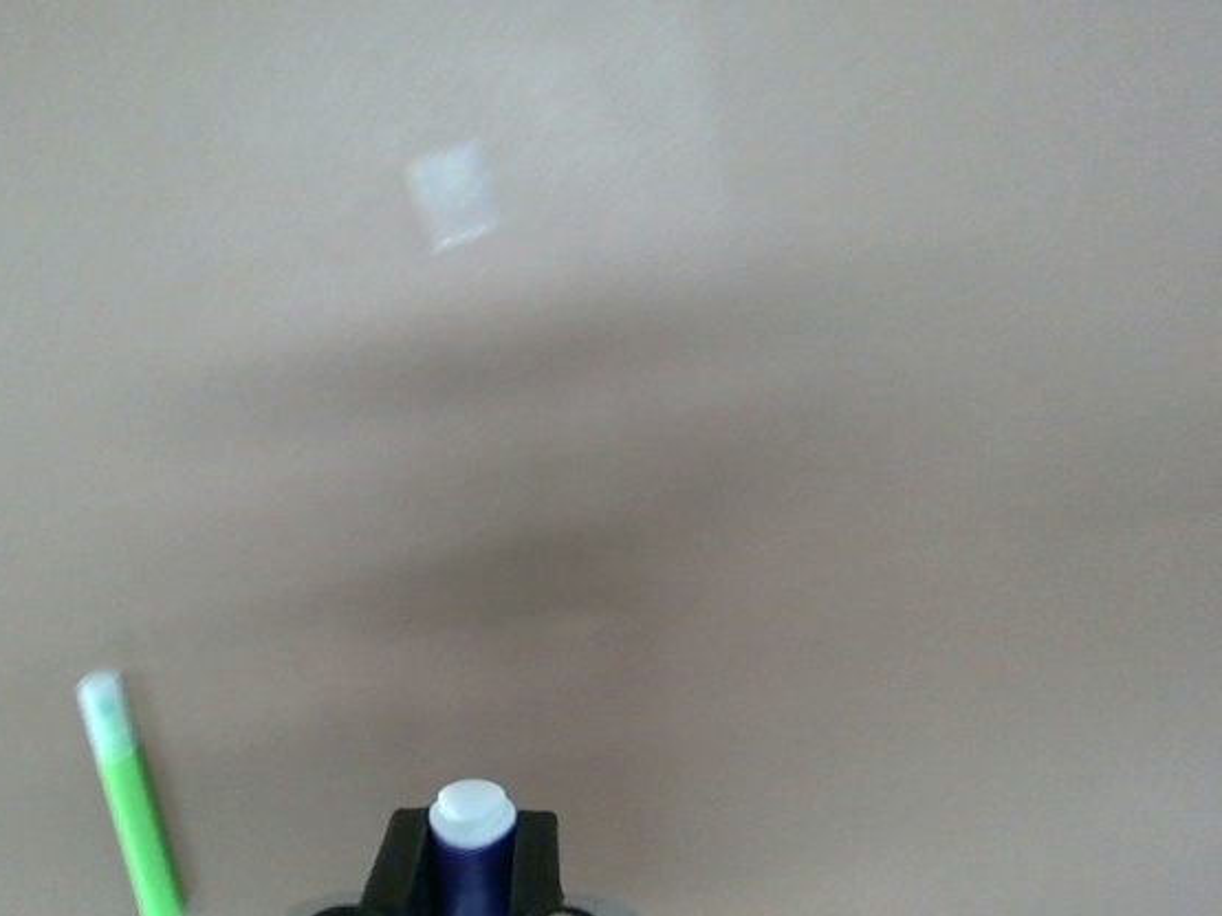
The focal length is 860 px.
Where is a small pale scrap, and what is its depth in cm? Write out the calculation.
Pixel: (452, 186)
Endpoints: (439, 149), (470, 241)
Size in the image = √((470 − 439)² + (241 − 149)²) = 97 px
Physical size ≈ 3.1 cm
Depth = focal length × physical size ÷ size in the image = 860 × 3.1 ÷ 97 = 27.5 cm
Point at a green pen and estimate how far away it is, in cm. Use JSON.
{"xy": [104, 705], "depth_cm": 35.8}
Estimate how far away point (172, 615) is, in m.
0.347
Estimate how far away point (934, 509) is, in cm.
33.3
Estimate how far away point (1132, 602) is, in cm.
34.8
